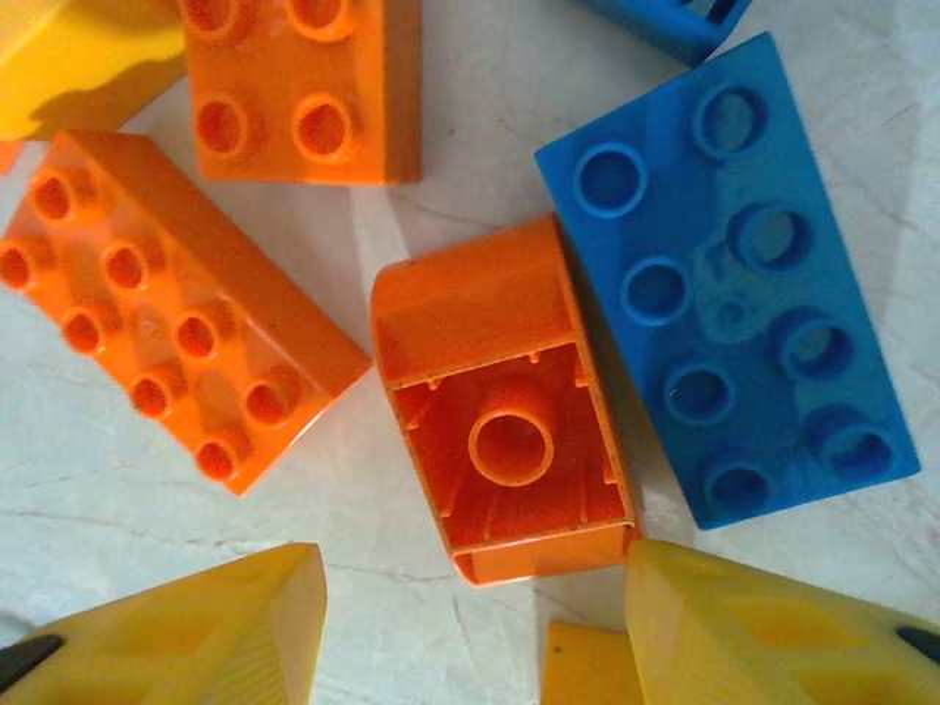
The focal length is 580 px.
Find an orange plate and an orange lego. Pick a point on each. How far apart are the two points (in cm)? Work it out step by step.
Orange plate: at (304, 87), depth ≈ 8.2 cm
Orange lego: at (154, 287), depth ≈ 9.8 cm
Offset in the image plane ≈ 4.0 cm
Depth offset = 9.8 − 8.2 = 1.6 cm
Straight-line distance = √(offset in the image plane² + depth offset²) = √(4.0² + 1.6²) = 4.3 cm
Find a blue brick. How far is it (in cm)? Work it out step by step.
Position in the image: (693, 206)
Edges: (652, 91), (795, 504)
Apparent size = √((795 − 652)² + (504 − 91)²) = 437 px
True size ≈ 6.2 cm
Depth = focal length × true size ÷ apparent size = 580 × 6.2 ÷ 437 = 8.2 cm
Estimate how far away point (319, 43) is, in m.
0.079
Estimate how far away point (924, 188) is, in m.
0.086
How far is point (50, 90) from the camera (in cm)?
8.9
